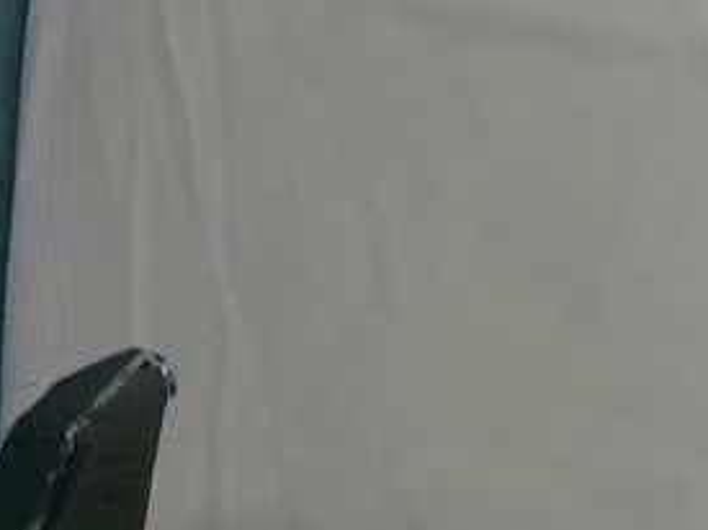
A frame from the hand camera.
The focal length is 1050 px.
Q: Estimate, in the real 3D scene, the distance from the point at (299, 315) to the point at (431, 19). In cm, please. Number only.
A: 17.2
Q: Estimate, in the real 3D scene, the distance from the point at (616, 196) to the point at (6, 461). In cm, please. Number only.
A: 39.1
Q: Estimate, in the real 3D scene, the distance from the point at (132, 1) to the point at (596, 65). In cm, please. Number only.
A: 30.2
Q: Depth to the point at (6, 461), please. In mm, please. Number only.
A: 86
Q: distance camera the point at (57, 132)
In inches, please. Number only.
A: 24.0
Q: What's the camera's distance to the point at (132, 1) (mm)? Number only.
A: 642
